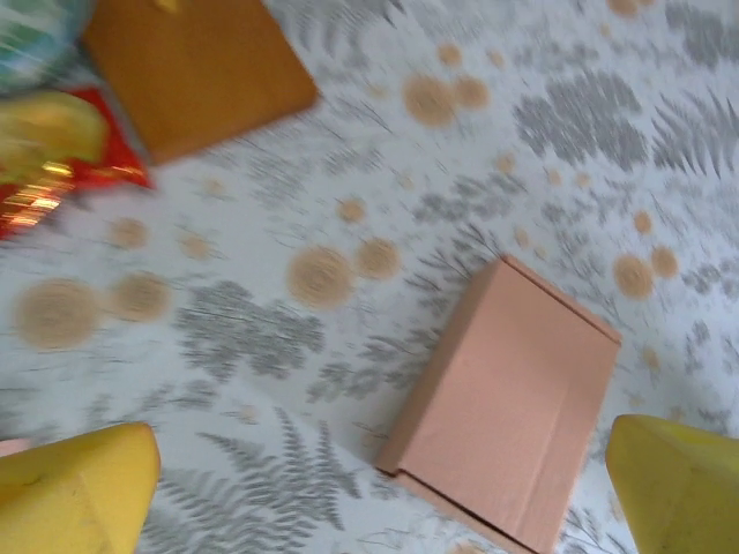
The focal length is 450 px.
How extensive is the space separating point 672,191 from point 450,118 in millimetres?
227

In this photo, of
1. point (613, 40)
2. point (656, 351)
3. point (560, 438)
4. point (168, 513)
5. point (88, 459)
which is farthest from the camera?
point (613, 40)

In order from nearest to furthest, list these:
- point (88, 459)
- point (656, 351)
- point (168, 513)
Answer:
point (88, 459) < point (168, 513) < point (656, 351)

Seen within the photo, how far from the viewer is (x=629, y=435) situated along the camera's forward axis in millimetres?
86

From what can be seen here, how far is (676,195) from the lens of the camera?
1.351 ft

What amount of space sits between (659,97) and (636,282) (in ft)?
0.686

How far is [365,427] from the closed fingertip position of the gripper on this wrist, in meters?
0.190

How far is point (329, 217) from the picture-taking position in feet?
1.000

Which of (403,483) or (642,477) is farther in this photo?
(403,483)

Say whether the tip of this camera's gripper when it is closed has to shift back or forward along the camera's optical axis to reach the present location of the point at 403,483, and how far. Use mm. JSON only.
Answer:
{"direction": "forward", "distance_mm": 141}

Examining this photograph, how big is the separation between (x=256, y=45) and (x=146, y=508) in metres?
0.296

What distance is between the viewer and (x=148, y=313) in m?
0.256

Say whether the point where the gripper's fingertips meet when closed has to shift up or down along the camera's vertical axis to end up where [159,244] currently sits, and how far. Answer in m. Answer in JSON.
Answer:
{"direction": "up", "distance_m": 0.054}

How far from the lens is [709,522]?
6.7 centimetres

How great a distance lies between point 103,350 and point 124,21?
0.204 m

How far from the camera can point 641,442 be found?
8.3 cm

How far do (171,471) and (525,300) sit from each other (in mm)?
227

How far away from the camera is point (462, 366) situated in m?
0.259

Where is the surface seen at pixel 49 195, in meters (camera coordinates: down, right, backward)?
(-0.044, -0.173, -0.237)

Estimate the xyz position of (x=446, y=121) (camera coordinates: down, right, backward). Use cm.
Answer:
(-12.4, 5.8, -35.7)

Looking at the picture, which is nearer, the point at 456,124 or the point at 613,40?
the point at 456,124

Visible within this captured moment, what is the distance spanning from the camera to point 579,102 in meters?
0.407

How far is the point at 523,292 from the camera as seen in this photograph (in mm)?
284

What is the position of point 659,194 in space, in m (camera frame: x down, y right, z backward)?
(-0.076, 0.261, -0.406)

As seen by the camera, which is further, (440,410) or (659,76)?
(659,76)

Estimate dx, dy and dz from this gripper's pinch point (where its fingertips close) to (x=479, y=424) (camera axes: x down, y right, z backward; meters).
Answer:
(0.048, 0.058, -0.158)
